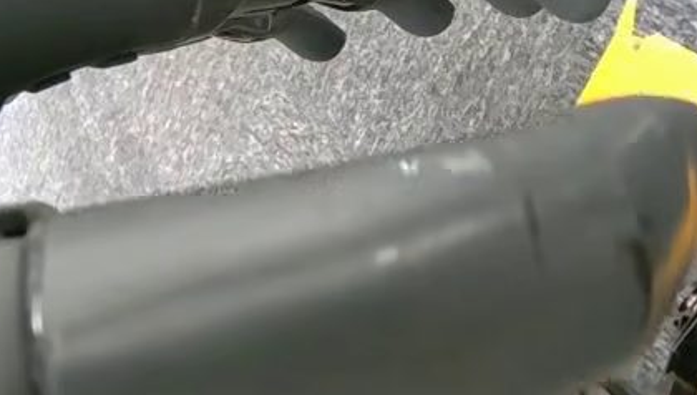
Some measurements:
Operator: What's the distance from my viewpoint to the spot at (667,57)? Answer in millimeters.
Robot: approx. 747 mm
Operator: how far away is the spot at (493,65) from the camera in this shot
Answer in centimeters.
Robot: approx. 96.7 cm
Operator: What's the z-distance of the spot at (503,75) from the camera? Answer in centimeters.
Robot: approx. 95.4 cm
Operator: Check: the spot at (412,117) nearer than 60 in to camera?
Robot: yes
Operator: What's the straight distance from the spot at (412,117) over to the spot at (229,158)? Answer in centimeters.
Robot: approx. 44.6 cm
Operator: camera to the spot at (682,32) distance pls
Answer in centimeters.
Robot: approx. 74.3 cm
